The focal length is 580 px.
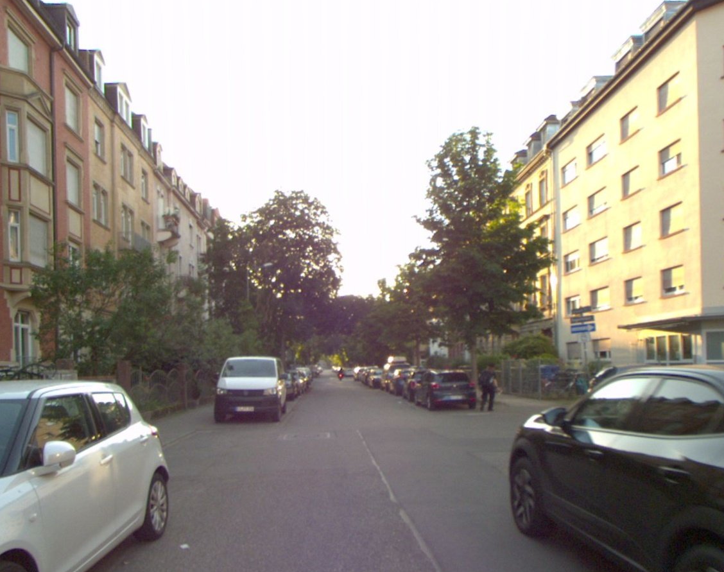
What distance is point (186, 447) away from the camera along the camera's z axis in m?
12.0

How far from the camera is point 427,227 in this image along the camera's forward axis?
876 inches

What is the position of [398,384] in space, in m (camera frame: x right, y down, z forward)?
(1.85, 5.28, 30.55)

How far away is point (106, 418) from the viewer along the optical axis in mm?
4714

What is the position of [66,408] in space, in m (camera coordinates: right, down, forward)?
(-2.18, 0.90, 4.09)

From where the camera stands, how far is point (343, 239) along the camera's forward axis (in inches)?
1721

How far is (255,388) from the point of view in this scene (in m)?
16.3

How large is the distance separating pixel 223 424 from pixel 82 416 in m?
13.0

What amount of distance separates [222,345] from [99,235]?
815 centimetres

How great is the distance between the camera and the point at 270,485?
25.5ft

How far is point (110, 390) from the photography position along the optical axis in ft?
47.7

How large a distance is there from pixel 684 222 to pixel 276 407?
20618 millimetres

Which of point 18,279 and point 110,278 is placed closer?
point 110,278

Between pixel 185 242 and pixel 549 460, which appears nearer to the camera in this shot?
pixel 549 460

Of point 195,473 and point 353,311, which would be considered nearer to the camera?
point 195,473

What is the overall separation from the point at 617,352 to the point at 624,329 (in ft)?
9.23

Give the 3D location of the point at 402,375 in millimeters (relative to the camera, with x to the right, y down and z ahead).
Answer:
(2010, 4803, 30623)

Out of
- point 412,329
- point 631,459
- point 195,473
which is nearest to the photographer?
point 631,459

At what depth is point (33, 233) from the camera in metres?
21.7

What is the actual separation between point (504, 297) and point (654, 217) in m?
12.4

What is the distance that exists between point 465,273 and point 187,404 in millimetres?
11429

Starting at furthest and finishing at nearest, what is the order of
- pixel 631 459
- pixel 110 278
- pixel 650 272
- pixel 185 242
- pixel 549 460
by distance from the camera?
pixel 185 242 → pixel 650 272 → pixel 110 278 → pixel 549 460 → pixel 631 459

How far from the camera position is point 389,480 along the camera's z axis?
7.96 meters
